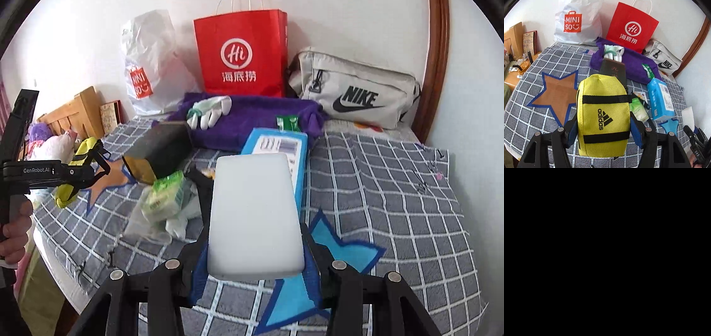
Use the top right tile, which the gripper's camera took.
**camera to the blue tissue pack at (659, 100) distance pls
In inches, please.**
~9.6 inches.

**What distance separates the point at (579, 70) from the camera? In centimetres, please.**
~27.9 centimetres.

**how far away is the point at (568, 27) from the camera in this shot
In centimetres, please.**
~28.0 centimetres.

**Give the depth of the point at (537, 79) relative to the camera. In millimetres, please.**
~201 millimetres.

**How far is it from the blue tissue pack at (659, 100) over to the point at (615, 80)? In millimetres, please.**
~216 millimetres.

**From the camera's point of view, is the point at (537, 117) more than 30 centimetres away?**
Nope.

